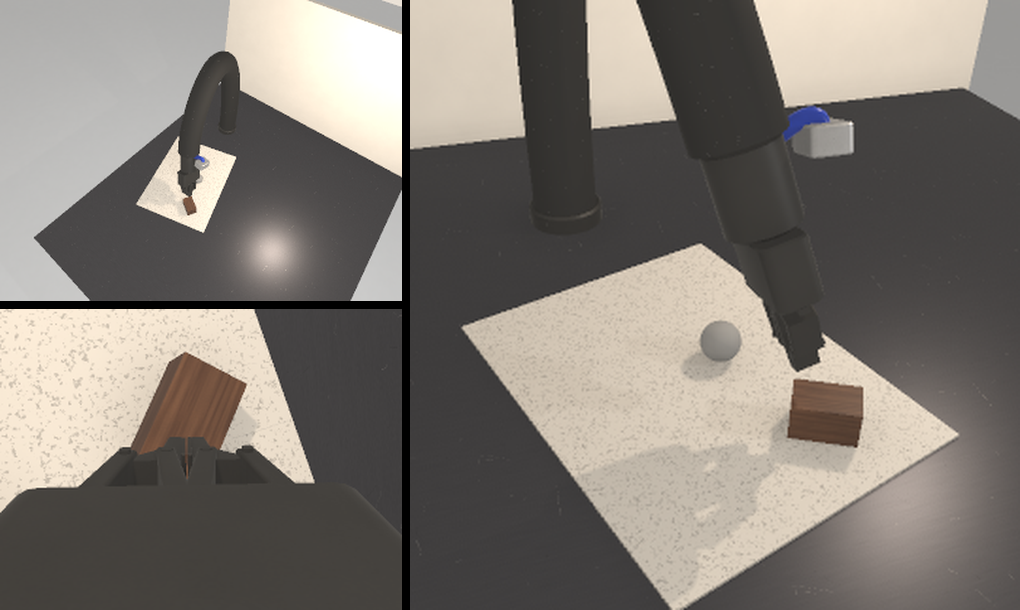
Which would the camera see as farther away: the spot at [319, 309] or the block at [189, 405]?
The spot at [319, 309]

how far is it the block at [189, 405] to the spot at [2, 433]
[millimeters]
100 millimetres

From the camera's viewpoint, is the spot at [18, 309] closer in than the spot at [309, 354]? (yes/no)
Yes

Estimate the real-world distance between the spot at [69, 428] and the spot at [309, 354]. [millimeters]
164 millimetres

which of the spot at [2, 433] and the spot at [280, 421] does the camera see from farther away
The spot at [280, 421]

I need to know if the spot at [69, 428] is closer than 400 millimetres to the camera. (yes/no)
Yes

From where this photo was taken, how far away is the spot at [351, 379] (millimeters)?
275 millimetres

